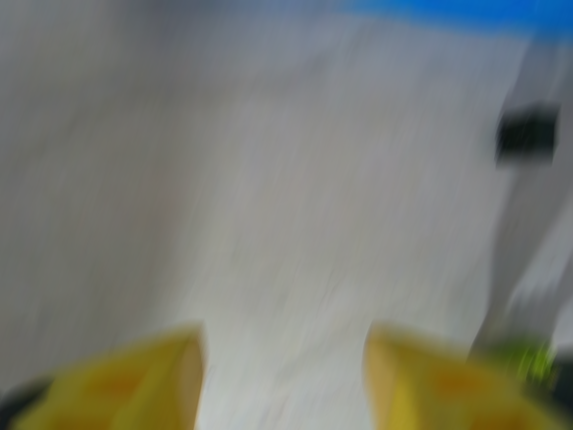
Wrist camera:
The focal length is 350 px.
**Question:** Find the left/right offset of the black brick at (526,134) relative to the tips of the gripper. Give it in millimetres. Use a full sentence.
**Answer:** The TCP must translate sideways to align with the black brick at (526,134), by 180 millimeters to the right.

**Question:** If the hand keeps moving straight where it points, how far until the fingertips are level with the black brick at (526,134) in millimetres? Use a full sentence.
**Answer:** The forward distance from the fingertips along the gripper's pointing direction to the black brick at (526,134) is 188 millimeters.

